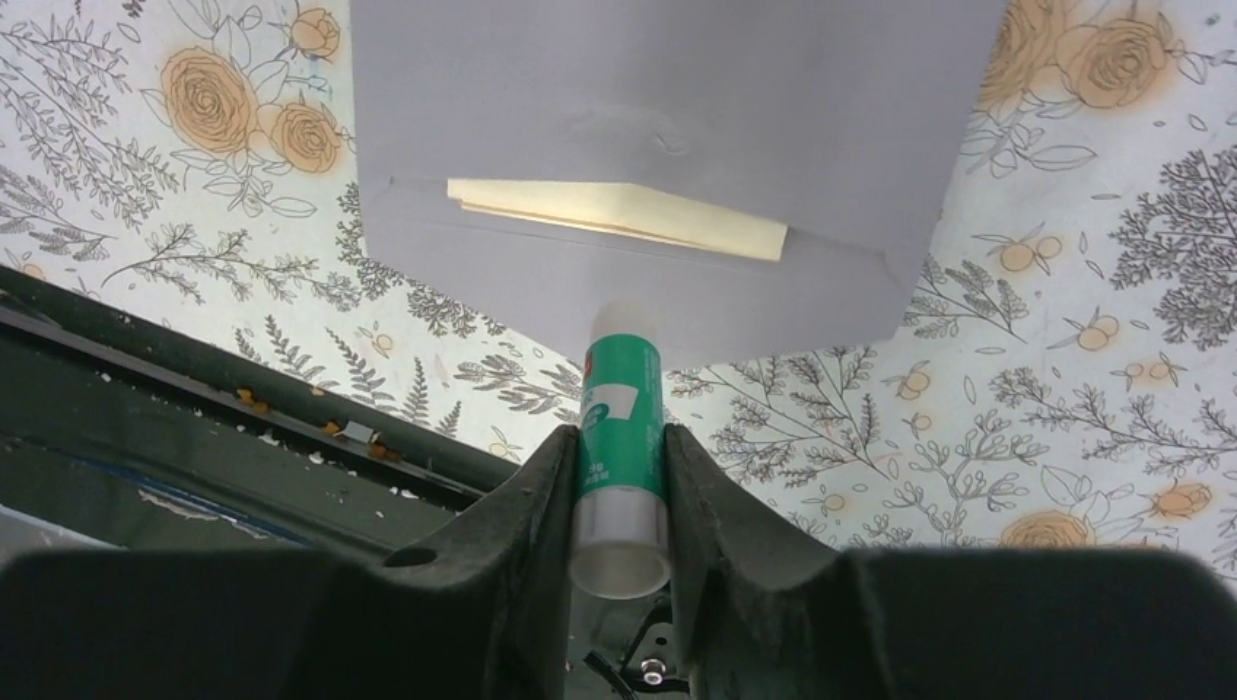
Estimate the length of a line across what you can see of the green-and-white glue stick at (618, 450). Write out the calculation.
Physical span: about 1.7 cm
Endpoints: (579, 450), (661, 450)
Span in the image = 661 - 579 = 82 px
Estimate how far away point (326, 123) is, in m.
0.247
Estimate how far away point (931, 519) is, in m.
0.290
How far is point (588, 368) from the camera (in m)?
0.151
